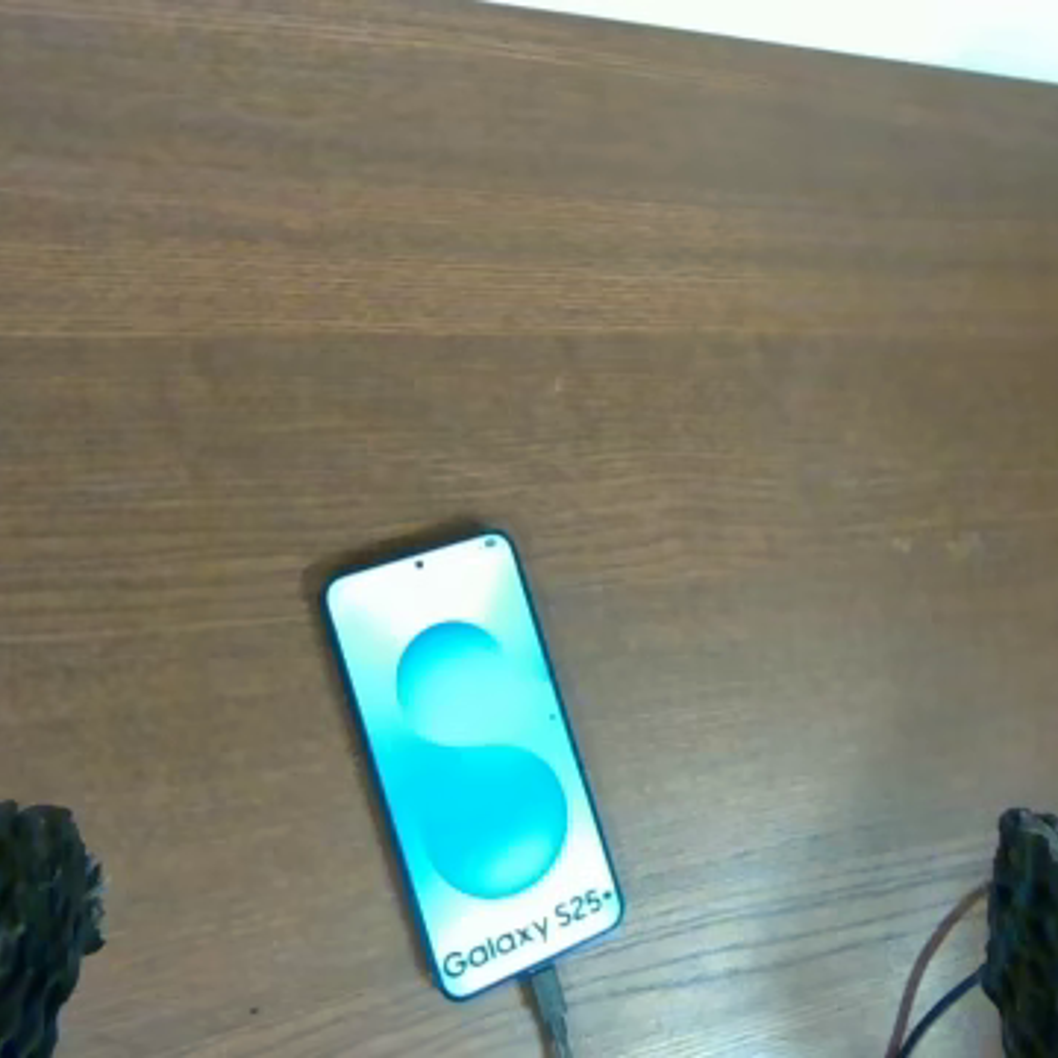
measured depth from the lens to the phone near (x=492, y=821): 34.9 cm
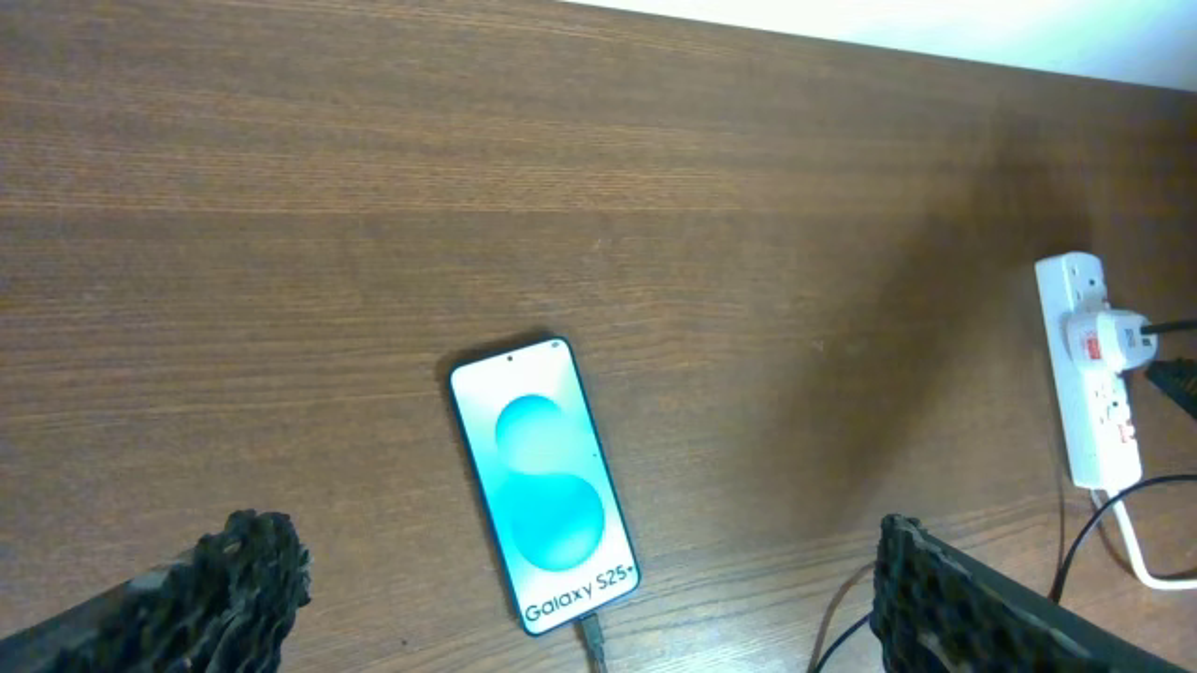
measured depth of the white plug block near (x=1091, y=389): 52.0 cm
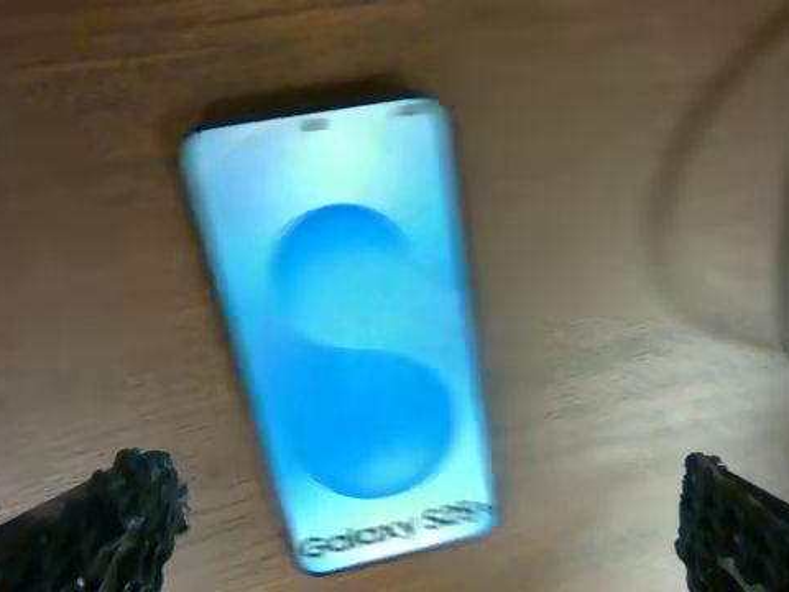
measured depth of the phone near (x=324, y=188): 15.5 cm
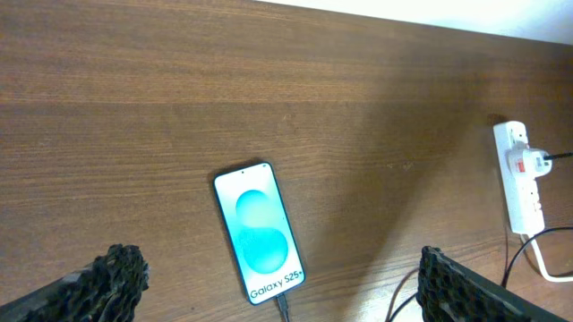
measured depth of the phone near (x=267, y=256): 34.9 cm
